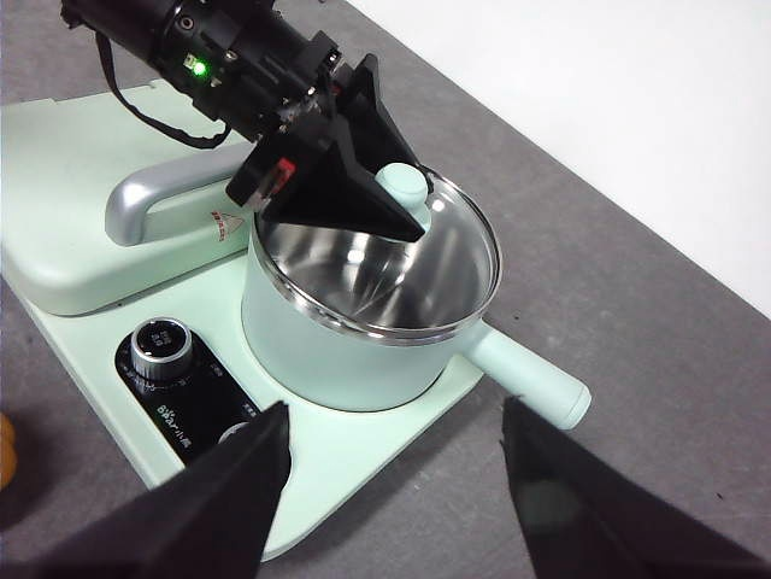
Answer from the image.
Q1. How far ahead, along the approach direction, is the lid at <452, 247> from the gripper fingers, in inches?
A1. 9.9 inches.

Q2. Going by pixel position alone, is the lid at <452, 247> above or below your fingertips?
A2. Above.

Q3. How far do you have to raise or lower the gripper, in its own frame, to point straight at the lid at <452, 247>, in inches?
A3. Down 1.4 inches.

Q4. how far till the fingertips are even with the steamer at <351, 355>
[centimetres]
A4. 16.3 centimetres.

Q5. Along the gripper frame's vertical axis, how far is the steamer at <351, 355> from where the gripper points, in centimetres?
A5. Down 7.2 centimetres.

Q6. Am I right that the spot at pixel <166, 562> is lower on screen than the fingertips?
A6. Yes.

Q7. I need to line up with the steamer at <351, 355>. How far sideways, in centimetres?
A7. Left 2.5 centimetres.

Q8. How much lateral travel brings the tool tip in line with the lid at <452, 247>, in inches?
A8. Right 1.5 inches.

